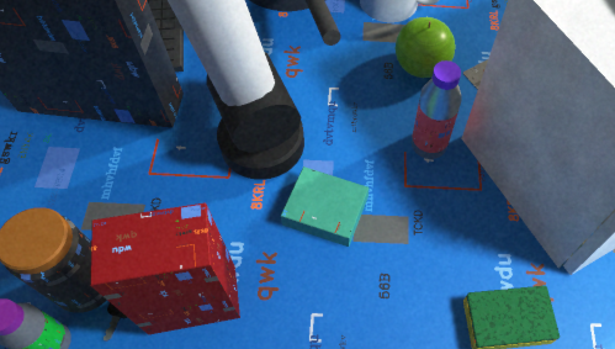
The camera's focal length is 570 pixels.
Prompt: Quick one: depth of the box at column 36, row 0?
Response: Looks like 59.7 cm.

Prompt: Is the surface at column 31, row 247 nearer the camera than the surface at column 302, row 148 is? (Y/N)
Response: Y

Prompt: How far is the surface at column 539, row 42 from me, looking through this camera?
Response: Its depth is about 50.9 cm.

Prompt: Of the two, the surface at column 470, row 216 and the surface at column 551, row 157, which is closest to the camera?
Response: The surface at column 551, row 157, I think.

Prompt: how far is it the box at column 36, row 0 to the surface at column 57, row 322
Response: roughly 31.9 cm

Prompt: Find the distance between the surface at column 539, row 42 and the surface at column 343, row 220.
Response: Around 28.6 cm.

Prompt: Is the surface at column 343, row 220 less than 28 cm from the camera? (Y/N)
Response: N

